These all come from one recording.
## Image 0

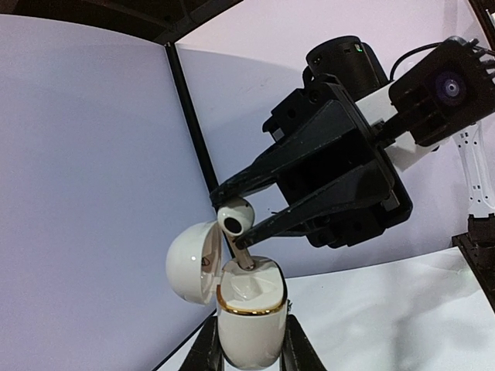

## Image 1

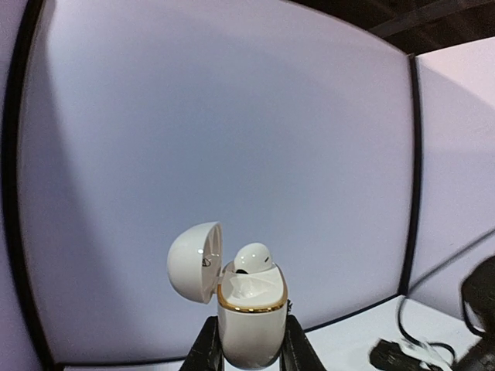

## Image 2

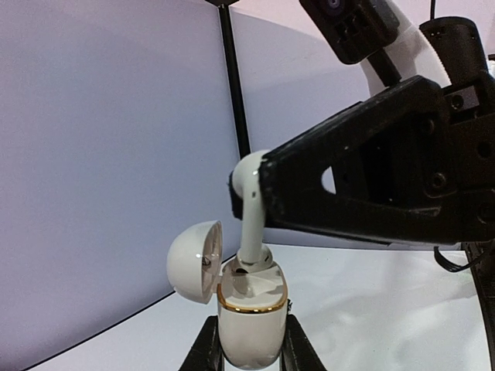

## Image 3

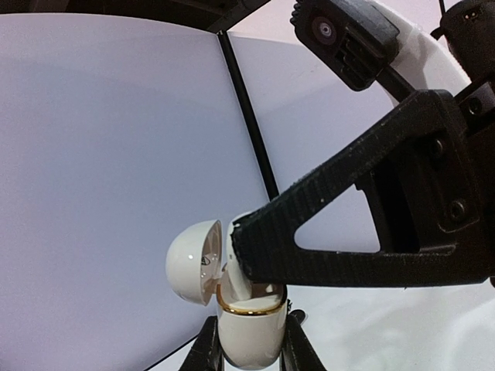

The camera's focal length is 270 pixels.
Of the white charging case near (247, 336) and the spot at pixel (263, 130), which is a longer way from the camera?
the spot at pixel (263, 130)
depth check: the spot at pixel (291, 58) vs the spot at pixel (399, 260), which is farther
the spot at pixel (291, 58)
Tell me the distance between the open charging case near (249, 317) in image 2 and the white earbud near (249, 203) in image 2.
about 37 millimetres
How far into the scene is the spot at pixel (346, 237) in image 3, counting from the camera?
about 829 millimetres
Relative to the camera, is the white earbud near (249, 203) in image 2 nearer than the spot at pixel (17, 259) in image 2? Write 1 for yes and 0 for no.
1
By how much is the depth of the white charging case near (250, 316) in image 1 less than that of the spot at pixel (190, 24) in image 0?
2119 millimetres
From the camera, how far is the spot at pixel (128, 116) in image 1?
about 499 millimetres
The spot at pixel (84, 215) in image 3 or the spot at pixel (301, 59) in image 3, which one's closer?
the spot at pixel (84, 215) in image 3
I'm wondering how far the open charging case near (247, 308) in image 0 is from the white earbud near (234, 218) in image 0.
about 38 millimetres
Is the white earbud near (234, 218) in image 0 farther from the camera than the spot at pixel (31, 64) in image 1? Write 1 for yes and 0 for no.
0
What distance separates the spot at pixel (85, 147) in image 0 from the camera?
about 542 millimetres
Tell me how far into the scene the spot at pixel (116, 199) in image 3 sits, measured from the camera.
about 566 millimetres
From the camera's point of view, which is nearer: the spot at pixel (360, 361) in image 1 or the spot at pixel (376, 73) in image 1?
the spot at pixel (360, 361) in image 1
